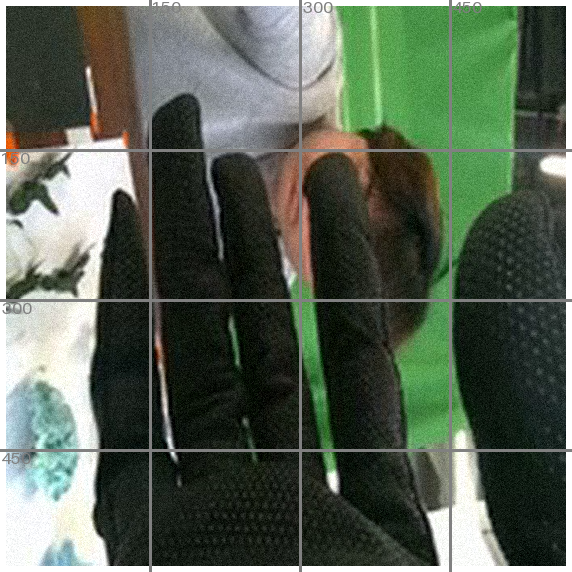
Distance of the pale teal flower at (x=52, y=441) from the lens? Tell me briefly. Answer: Depth: 0.22 m.
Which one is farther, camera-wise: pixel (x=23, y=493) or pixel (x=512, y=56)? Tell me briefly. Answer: Looks like pixel (x=512, y=56).
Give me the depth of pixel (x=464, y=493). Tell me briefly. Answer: Looks like 3.97 m.
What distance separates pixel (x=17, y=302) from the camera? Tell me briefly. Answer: Close to 0.23 m.
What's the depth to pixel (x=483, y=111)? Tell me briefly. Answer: 1.64 m or so.
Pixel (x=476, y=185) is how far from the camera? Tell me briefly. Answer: Pixel (x=476, y=185) sits about 1.70 m away.
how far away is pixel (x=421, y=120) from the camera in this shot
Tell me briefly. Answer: Its depth is about 1.62 m.
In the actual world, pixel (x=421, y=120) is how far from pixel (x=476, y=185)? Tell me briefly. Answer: About 0.32 m.
